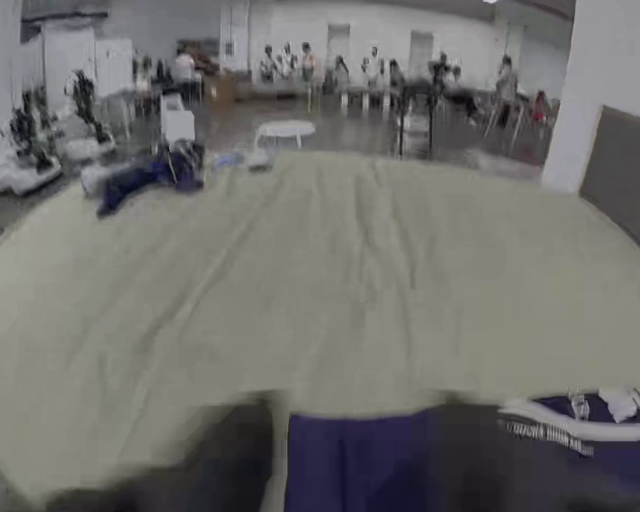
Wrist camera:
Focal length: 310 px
Operator: Guess how far the spot at pixel 147,367 is from the lens. [centimetres] Just the number.
Robot: 33.0
Operator: the spot at pixel 172,140 vs the spot at pixel 123,65, which is further away
Robot: spot at pixel 123,65
Operator: What's the difference between how far the spot at pixel 486,19 is and how far the spot at pixel 184,236 is from the camera (centimetres)? Just the number.
Robot: 513.5
Operator: Please estimate how far the spot at pixel 123,65 lies from the spot at pixel 147,367. [centimetres] Just the number.
Robot: 639.0
Operator: Looking at this photo, what's the depth of the spot at pixel 109,316 (centimetres)? Just the number.
Robot: 39.9
Operator: I'm wondering how far the spot at pixel 486,19 is from the spot at pixel 172,140. [centimetres] Just the number.
Robot: 893.8
